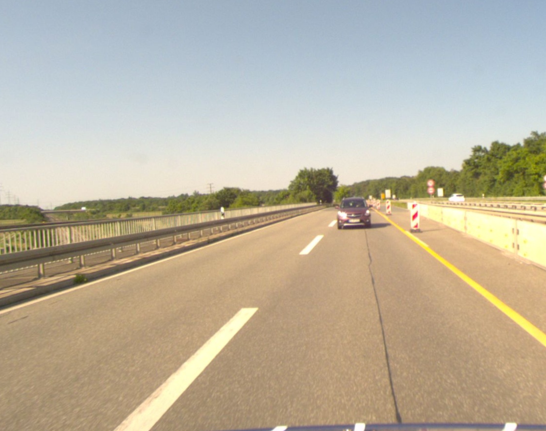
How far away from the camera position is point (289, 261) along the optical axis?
12092 millimetres

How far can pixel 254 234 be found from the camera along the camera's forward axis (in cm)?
2191

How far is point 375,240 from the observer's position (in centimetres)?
1573

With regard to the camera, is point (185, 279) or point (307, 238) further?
point (307, 238)

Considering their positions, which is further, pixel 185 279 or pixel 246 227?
pixel 246 227

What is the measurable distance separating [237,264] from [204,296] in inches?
153

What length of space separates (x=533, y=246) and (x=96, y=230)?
37.8 feet

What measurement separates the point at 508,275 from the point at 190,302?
234 inches

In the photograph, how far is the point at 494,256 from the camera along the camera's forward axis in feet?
34.3

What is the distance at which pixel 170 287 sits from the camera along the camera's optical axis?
9.44 m

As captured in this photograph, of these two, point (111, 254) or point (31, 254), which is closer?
point (31, 254)

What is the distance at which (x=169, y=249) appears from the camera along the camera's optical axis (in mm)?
16157

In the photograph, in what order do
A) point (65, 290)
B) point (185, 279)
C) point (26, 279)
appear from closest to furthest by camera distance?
point (65, 290) → point (185, 279) → point (26, 279)

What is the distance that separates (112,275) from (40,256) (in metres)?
1.73

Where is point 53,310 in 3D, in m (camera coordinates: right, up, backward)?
(-3.38, -1.51, -8.05)

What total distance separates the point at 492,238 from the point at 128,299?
29.1 feet

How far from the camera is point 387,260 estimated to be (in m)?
11.0

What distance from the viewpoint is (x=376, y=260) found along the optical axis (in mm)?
11040

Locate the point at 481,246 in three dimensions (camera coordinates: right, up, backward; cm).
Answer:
(630, -95, -1253)

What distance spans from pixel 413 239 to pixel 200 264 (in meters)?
7.51

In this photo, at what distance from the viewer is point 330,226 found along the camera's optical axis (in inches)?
985

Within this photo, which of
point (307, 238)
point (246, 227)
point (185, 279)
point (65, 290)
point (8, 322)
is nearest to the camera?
point (8, 322)

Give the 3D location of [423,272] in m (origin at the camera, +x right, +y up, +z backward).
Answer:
(3.25, -1.21, -9.10)
